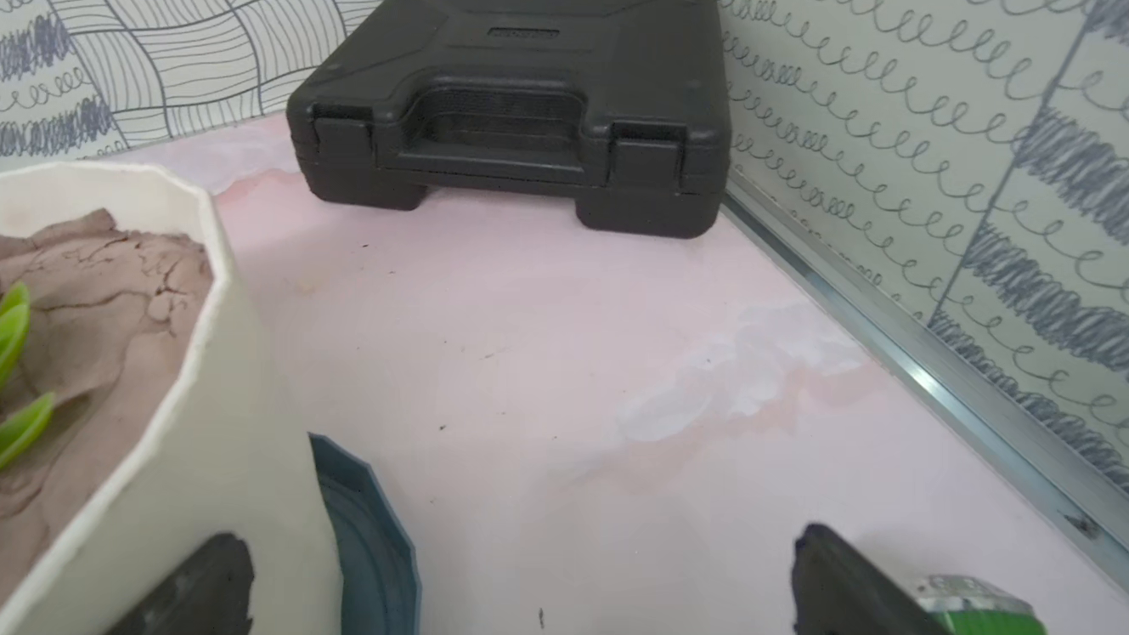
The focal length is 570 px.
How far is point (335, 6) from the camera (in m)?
0.439
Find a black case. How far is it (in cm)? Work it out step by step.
Location: (511, 86)
Opposite edges: (289, 105), (727, 112)
Apparent size = √((727 − 289)² + (112 − 105)²) = 438 px
Actual size ≈ 22.3 cm
Distance from the camera = focal length × actual size / apparent size = 570 × 22.3 / 438 = 29.0 cm
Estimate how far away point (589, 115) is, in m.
0.274
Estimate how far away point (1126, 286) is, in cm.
22.0
